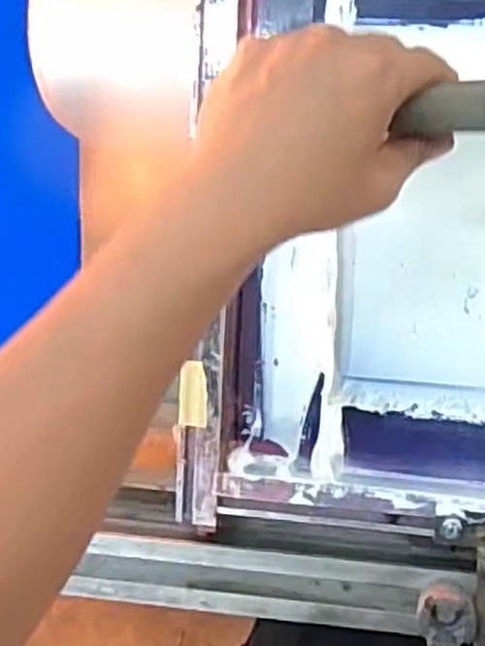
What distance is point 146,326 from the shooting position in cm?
31.3

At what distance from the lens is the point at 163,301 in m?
0.315

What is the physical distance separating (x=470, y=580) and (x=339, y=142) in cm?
33.3

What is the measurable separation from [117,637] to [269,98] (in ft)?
4.584

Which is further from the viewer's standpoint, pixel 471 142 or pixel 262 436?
pixel 262 436

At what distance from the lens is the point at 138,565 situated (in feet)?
1.968

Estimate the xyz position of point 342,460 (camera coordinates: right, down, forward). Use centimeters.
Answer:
(7.3, 9.7, 53.9)

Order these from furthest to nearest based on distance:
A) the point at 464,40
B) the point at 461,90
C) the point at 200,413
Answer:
the point at 200,413
the point at 464,40
the point at 461,90

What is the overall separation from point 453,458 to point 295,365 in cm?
13.1

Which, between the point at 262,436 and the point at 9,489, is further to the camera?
the point at 262,436

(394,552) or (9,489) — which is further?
(394,552)

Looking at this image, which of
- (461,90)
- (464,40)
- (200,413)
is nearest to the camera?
(461,90)

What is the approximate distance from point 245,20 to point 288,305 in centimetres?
20.1

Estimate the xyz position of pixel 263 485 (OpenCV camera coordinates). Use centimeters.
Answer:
(1.7, 11.3, 54.0)

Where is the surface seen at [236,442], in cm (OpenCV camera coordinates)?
(-0.2, 8.7, 56.6)

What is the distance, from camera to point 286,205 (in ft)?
1.068

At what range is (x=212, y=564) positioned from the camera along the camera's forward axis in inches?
22.57

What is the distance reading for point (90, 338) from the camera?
304mm

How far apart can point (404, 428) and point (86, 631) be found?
1.162m

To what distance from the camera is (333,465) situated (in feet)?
1.739

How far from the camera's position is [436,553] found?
537mm

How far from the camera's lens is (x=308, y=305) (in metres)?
0.530

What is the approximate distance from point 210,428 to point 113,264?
0.813 ft
